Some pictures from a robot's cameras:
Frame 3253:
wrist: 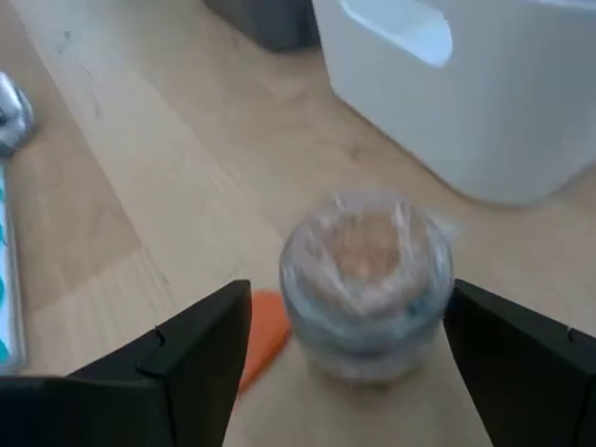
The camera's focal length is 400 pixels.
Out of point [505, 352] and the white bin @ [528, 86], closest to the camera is point [505, 352].
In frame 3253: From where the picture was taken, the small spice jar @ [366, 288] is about 80 millimeters away.
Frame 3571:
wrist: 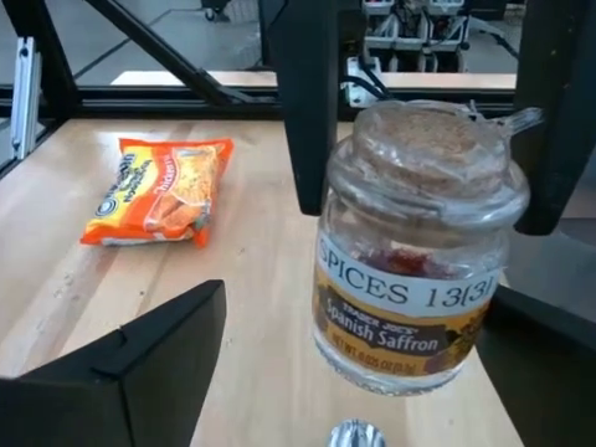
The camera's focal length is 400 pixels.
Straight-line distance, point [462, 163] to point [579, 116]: 24 millimeters.
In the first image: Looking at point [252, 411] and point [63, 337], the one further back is point [63, 337].
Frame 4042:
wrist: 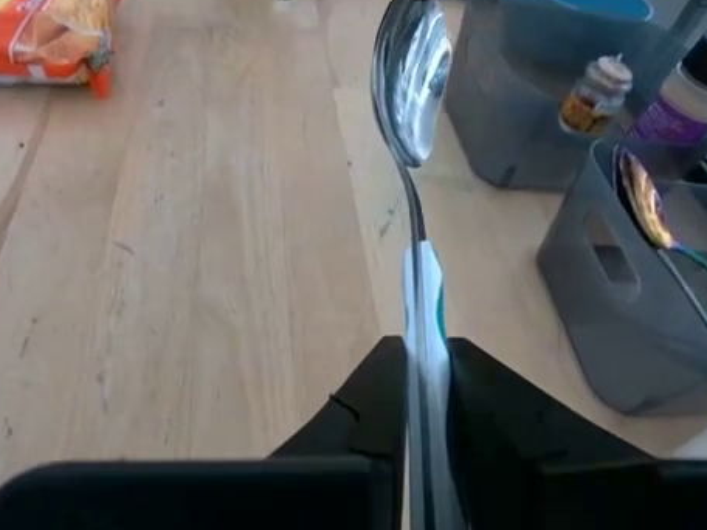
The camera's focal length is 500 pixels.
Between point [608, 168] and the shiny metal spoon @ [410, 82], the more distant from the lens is point [608, 168].
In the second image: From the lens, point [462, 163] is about 66 millimeters away.
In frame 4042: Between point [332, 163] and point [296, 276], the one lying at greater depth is point [332, 163].
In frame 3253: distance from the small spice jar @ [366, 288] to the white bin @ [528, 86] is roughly 71 millimeters
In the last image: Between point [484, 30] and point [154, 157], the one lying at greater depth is point [484, 30].
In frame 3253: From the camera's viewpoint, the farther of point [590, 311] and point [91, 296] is point [91, 296].
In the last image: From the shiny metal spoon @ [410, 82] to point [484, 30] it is 312 millimeters.
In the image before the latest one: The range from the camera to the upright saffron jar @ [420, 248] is 71 millimeters.
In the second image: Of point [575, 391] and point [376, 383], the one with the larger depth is point [376, 383].
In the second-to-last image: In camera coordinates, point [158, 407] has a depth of 71 millimeters.
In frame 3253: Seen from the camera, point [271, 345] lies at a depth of 128 millimeters.
